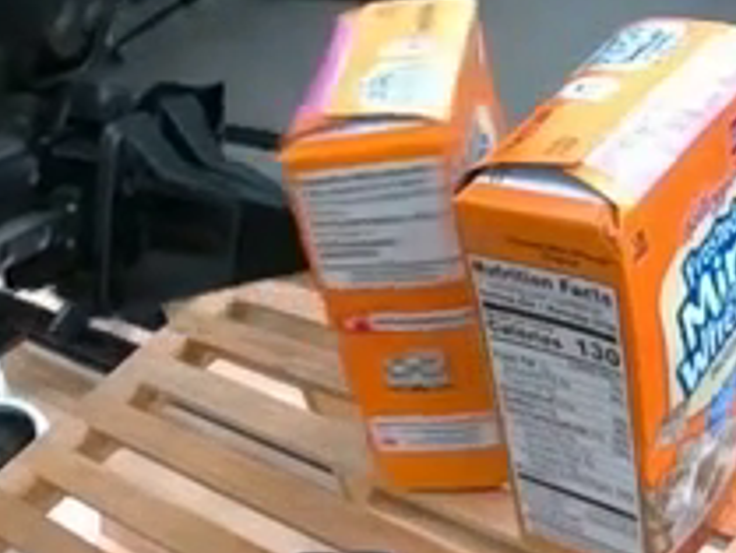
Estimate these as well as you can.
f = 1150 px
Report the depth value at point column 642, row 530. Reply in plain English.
The camera is 28.3 centimetres from point column 642, row 530.

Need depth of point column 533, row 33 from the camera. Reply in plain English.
Point column 533, row 33 sits about 294.8 centimetres away.

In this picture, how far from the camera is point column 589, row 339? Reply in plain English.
Roughly 25.1 centimetres from the viewpoint.

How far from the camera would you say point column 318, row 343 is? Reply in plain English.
About 42.5 centimetres from the camera.

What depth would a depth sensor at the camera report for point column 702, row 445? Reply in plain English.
28.5 centimetres or so.

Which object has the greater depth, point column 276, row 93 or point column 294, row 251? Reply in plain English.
Point column 276, row 93 is deeper.

